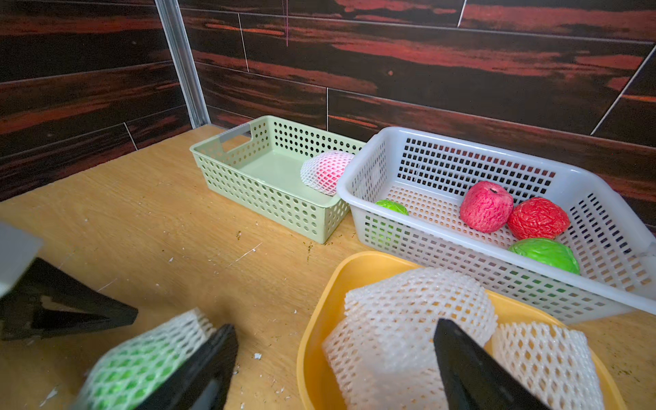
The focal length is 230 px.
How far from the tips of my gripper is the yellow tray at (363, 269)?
18.8 centimeters.

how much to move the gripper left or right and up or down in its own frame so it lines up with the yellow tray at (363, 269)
3.6 centimeters right and 10.4 centimeters down.

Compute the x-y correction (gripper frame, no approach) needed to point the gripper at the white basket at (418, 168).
17.2 centimeters right and 6.3 centimeters down.

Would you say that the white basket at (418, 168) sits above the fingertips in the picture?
Yes.

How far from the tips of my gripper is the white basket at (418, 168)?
43.0 centimeters.

